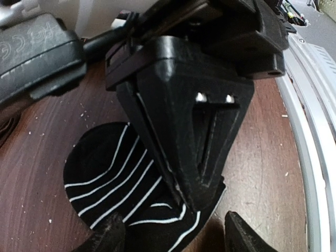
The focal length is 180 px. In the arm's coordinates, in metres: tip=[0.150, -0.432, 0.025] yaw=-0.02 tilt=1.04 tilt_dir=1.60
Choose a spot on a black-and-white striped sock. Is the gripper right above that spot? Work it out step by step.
Black-and-white striped sock: at (105, 174)
Going straight down, the gripper lands at: (174, 221)
Offset right in the image ≈ -0.052 m
Offset up in the image ≈ 0.033 m
Image right, in the arm's axes = (cos(yaw), sin(yaw)) = (cos(-0.02), sin(-0.02)) = (1.000, -0.020)
Image up, in the arm's axes = (-sin(yaw), cos(yaw)) = (0.020, 1.000)
Move = offset right × image right + offset up × image up = -0.052 × (1.000, -0.020) + 0.033 × (0.020, 1.000) = (-0.051, 0.034) m
Goal = tip + move = (0.150, -0.432) + (-0.051, 0.034) = (0.099, -0.398) m
Distance to move = √((-0.051)² + 0.034²) = 0.061 m
Lined up (within 0.02 m)? 0.061 ≥ 0.02, so no
